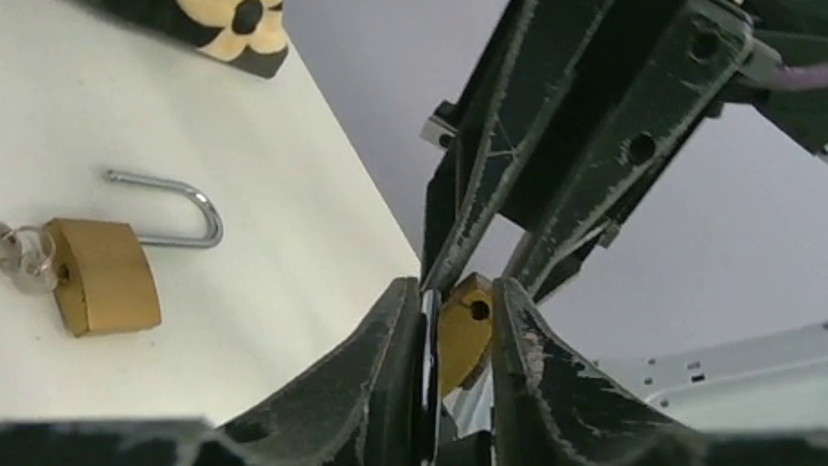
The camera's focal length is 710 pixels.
Query: Measure the gap from the fingertips to the thin key near (425,393).
(A) 1 cm (B) 2 cm
Result: B
Query: Please report the left/right offset of the open-shackled brass padlock near (105,279) from the gripper.
(A) left by 16 cm (B) right by 16 cm
Result: A
Query: would 20 cm of forward travel leave the gripper short of the open-shackled brass padlock near (105,279)
(A) Yes (B) No
Result: B
